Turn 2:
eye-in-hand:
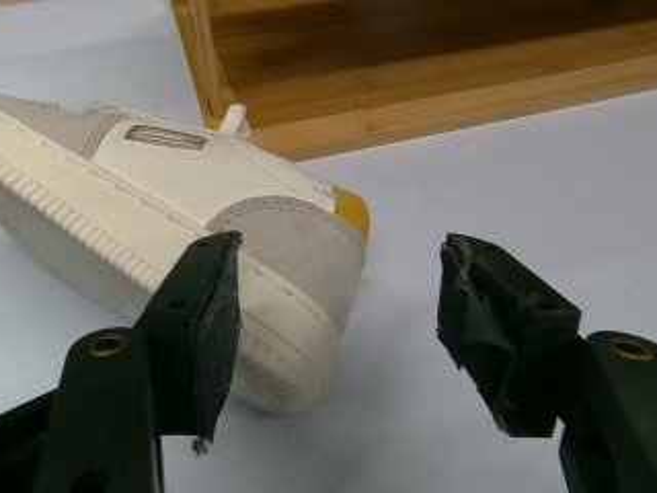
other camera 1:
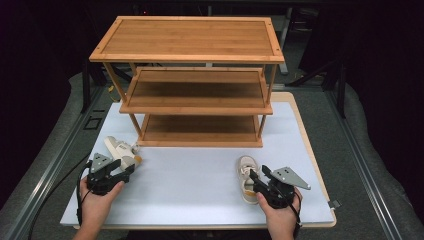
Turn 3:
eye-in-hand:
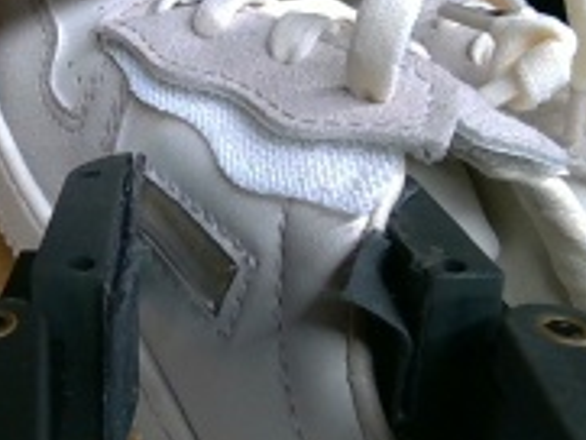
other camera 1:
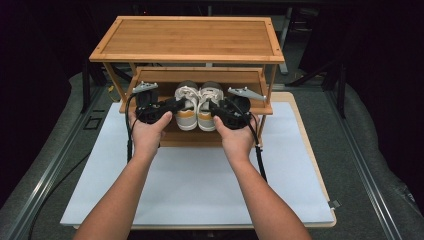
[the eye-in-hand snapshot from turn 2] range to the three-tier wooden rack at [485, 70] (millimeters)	275
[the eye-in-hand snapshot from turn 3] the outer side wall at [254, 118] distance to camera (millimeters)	95
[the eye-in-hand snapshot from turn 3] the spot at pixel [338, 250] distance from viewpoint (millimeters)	88
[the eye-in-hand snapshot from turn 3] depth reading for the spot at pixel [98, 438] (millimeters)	75
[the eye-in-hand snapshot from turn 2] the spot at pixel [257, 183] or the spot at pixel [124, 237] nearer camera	spot at pixel [124, 237]
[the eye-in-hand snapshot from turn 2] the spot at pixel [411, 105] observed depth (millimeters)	242
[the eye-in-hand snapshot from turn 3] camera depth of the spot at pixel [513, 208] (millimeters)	135
